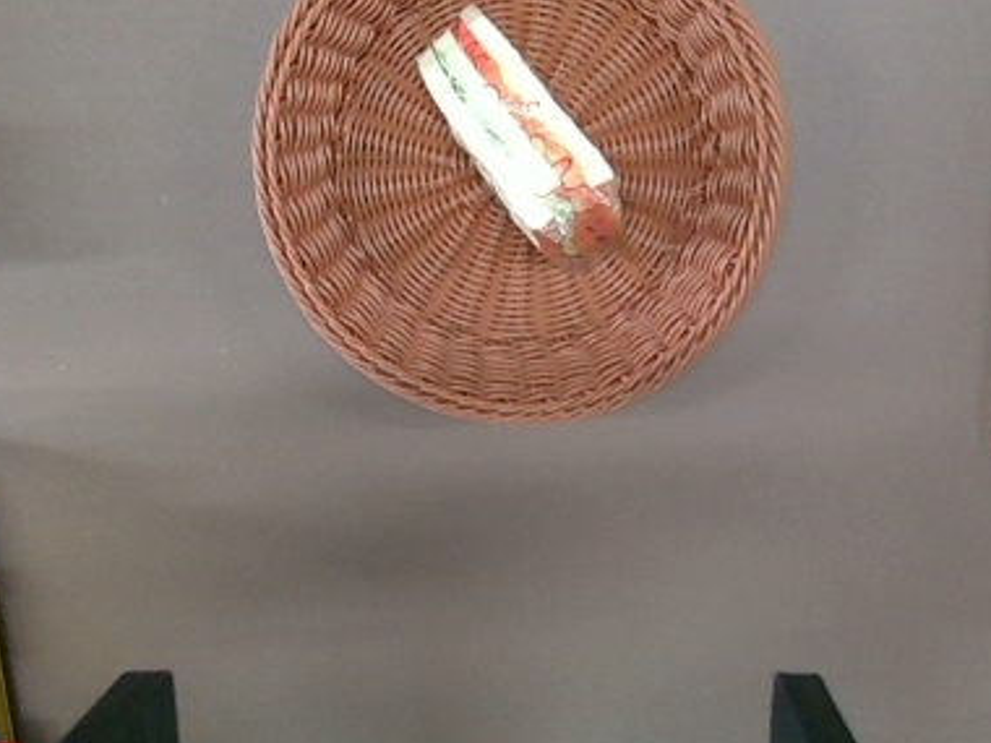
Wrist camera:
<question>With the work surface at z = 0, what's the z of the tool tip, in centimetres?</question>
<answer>about 47.3 cm</answer>
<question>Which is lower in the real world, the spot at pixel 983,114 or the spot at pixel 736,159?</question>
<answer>the spot at pixel 983,114</answer>
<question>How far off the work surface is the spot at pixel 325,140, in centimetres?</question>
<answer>about 1.9 cm</answer>
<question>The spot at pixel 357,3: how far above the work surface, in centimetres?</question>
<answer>about 3.5 cm</answer>
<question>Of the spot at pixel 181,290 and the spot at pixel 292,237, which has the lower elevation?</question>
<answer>the spot at pixel 181,290</answer>
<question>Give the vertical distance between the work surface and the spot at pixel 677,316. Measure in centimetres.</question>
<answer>about 3.6 cm</answer>
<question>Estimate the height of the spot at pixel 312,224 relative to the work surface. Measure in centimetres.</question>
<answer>about 3.4 cm</answer>
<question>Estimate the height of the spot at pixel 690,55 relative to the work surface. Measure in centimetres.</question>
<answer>about 1.8 cm</answer>
